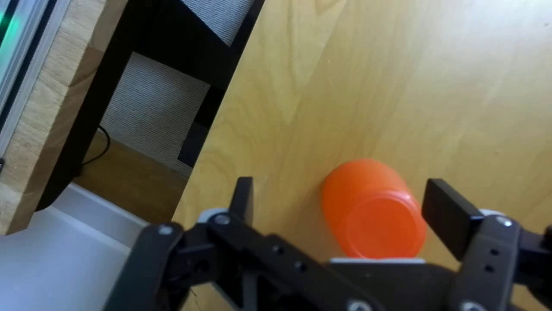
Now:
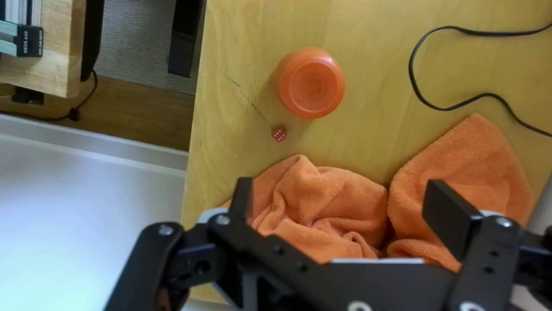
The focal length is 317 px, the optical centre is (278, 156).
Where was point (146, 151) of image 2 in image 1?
[132, 227]
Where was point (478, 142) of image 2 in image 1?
out of view
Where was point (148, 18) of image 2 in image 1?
[177, 101]
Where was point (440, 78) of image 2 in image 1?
out of view
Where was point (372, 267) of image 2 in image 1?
on the gripper
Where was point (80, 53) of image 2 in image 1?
[42, 188]
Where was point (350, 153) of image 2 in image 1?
out of view
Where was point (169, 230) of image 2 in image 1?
on the gripper
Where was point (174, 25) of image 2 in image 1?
[197, 117]
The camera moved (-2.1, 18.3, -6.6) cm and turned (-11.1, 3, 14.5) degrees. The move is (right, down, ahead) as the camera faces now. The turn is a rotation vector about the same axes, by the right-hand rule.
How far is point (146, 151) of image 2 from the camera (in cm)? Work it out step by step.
In image 1: (132, 227)
Lens distortion: small
With the camera's turn undone = (132, 227) rotated by (11.1, -3, -14.5) degrees = (132, 202)
Disparity in y = 202 - 151 = 51 px
Pixels from centre = 202 - 156 = 46 px
Depth = (focal length · move down - pixels from centre · move ahead) / disparity = (317 · 18.3 - 46 · (-6.6)) / 51 = (5801.1 - (-303.6)) / 51 = 6104.7 / 51 = 119.7 cm
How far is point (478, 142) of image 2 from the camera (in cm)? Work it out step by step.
In image 1: out of view, so can't triangulate
Depth by eye ≈ 40.1 cm
